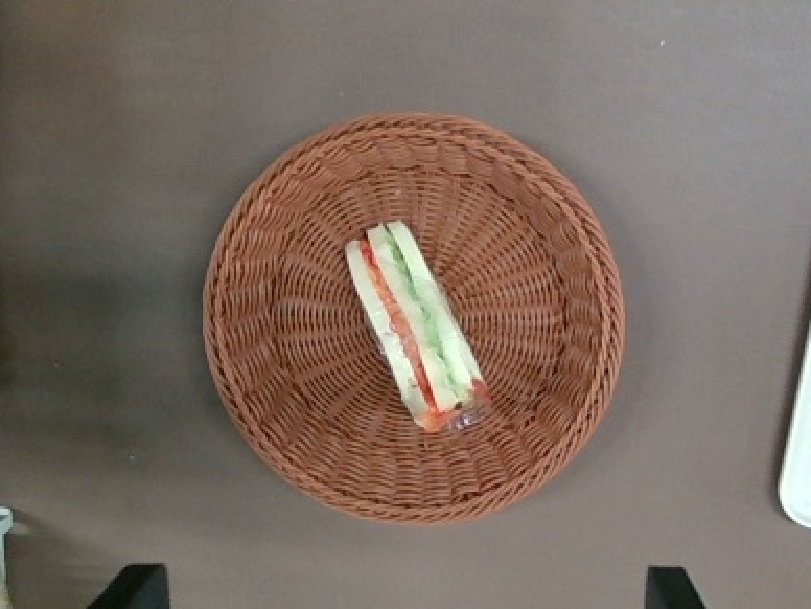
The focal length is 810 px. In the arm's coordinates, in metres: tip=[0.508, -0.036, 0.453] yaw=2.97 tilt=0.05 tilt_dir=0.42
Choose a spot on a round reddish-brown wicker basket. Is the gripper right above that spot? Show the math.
Round reddish-brown wicker basket: pixel (517, 250)
Where the gripper would land: (477, 274)
Offset right in the picture ≈ 0.028 m
Offset up in the picture ≈ 0.018 m
Picture right, in the arm's axes = (cos(yaw), sin(yaw)) = (cos(2.97), sin(2.97)) = (-0.985, 0.171)
Picture up, in the arm's axes = (-sin(yaw), cos(yaw)) = (-0.171, -0.985)
Move = offset right · picture right + offset up · picture up = 0.028 · (-0.985, 0.171) + 0.018 · (-0.171, -0.985) = (-0.031, -0.013) m
Target = tip + move = (0.508, -0.036) + (-0.031, -0.013) = (0.477, -0.049) m
Length of the move = √((-0.031)² + (-0.013)²) = 0.034 m
Lined up (within 0.02 m)? 0.034 ≥ 0.02, so no
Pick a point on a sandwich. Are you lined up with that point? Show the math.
Sandwich: pixel (437, 375)
Where the gripper would land: (477, 274)
Offset right in the picture ≈ -0.023 m
Offset up in the picture ≈ -0.050 m
Picture right, in the arm's axes = (cos(yaw), sin(yaw)) = (cos(2.97), sin(2.97)) = (-0.985, 0.171)
Picture up, in the arm's axes = (-sin(yaw), cos(yaw)) = (-0.171, -0.985)
Move = offset right · picture right + offset up · picture up = -0.023 · (-0.985, 0.171) + (-0.050) · (-0.171, -0.985) = (0.031, 0.045) m
Target = tip + move = (0.508, -0.036) + (0.031, 0.045) = (0.539, 0.009) m
Length of the move = √(0.031² + 0.045²) = 0.055 m
Lined up (within 0.02 m)? 0.055 ≥ 0.02, so no
